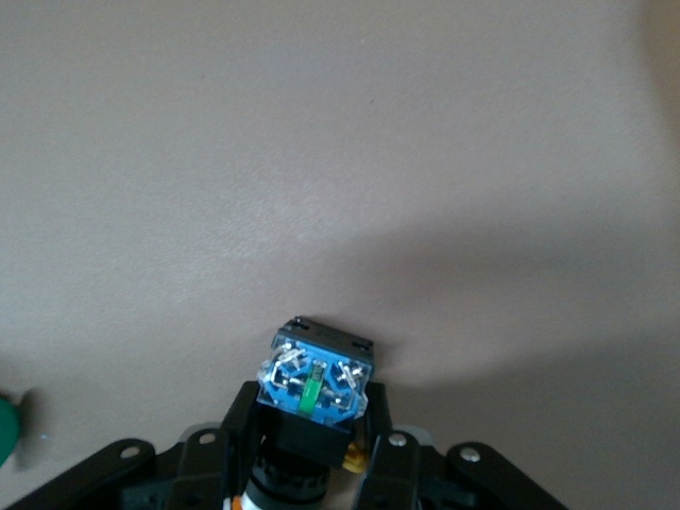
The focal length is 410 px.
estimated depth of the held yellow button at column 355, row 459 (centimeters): 14.1
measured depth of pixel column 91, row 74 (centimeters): 17.0
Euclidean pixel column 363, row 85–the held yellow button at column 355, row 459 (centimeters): 13.6
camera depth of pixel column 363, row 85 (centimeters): 15.6
